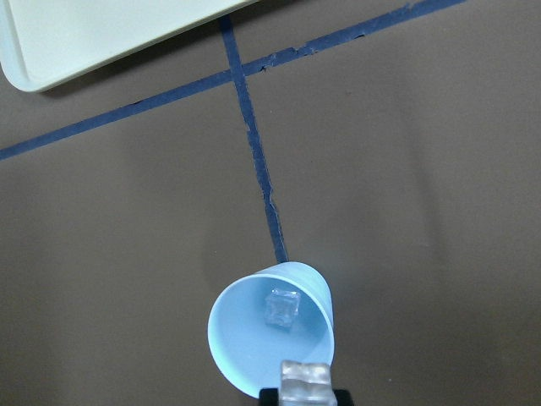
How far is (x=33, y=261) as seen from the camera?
1.234 feet

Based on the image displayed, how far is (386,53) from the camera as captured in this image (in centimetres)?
28.0

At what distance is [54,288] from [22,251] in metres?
0.050

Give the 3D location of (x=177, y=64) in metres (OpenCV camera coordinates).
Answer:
(-0.077, -0.113, 0.323)

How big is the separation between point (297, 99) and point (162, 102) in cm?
11.6

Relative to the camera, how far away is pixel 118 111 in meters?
0.340

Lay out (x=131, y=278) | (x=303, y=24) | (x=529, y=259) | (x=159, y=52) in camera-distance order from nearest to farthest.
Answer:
1. (x=529, y=259)
2. (x=303, y=24)
3. (x=159, y=52)
4. (x=131, y=278)

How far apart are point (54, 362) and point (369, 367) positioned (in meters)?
0.298

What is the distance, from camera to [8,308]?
389 mm

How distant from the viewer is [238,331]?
262 millimetres

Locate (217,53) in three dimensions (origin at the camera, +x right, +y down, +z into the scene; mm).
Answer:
(-43, -119, 313)

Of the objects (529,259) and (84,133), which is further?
(84,133)

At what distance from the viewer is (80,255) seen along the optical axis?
0.361 m

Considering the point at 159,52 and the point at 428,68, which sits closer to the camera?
the point at 428,68

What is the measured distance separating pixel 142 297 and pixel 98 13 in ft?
0.818

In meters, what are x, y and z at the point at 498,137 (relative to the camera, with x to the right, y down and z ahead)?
(0.154, -0.044, 0.266)

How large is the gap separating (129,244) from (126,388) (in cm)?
13.4

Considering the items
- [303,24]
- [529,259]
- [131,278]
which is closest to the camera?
[529,259]

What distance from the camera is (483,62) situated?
265 millimetres

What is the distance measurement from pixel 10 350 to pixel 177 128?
0.288 meters

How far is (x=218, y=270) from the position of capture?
32.6 centimetres

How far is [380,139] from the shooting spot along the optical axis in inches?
11.24

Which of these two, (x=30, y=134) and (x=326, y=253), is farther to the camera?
(x=30, y=134)
